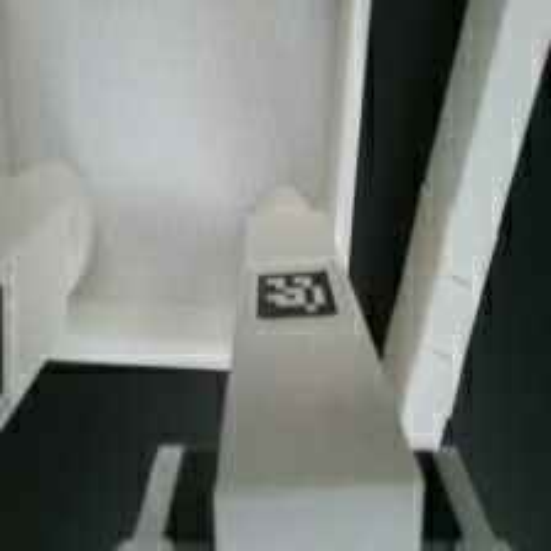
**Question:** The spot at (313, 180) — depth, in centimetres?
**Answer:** about 18.5 centimetres

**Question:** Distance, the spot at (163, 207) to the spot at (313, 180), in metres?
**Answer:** about 0.071 metres

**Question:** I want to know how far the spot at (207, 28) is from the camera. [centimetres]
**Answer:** about 17.0 centimetres

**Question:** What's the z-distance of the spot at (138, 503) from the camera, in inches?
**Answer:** about 8.4 inches

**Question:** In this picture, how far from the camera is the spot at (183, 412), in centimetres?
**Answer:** about 20.4 centimetres

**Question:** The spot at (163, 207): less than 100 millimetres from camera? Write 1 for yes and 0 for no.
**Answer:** 0

